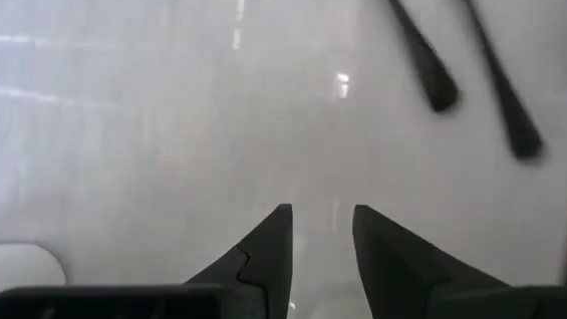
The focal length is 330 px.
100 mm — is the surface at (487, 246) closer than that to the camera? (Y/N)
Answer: N.
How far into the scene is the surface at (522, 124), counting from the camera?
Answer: Approx. 176 mm.
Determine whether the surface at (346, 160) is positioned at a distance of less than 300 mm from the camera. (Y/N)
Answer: Y.
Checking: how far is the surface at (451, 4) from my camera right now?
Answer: Approx. 171 mm.
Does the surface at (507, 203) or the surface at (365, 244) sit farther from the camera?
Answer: The surface at (507, 203).
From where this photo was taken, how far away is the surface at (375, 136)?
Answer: Approx. 183 mm.
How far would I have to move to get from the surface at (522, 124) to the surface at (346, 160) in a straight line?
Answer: Approx. 100 mm.
